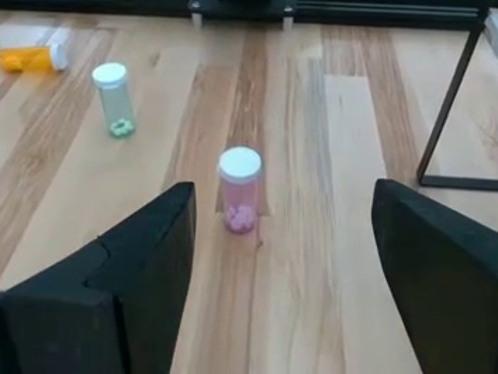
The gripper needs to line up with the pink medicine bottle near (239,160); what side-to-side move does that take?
Left by 1.3 cm.
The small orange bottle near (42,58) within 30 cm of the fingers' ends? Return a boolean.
False
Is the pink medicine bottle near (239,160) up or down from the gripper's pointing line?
Down.
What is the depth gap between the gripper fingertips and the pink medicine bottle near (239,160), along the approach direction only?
16.5 cm.
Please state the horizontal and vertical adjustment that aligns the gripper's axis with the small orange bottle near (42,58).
Left by 21.5 cm and down by 4.4 cm.
